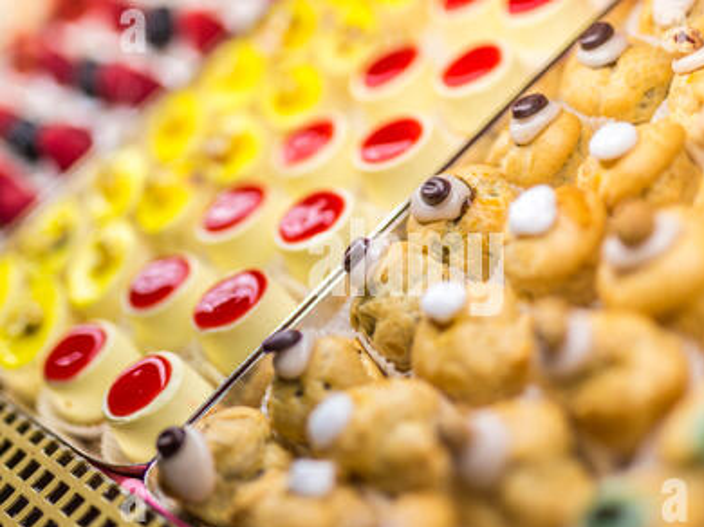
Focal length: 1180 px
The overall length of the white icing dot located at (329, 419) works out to 1.7 cm.
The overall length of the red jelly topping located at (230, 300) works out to 3.1 cm.
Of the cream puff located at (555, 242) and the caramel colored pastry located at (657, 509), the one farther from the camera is the cream puff.
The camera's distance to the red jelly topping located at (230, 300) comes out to 43.8 cm.
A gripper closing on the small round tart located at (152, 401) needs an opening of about 3.8 cm.
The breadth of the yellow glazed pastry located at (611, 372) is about 4.4 cm.
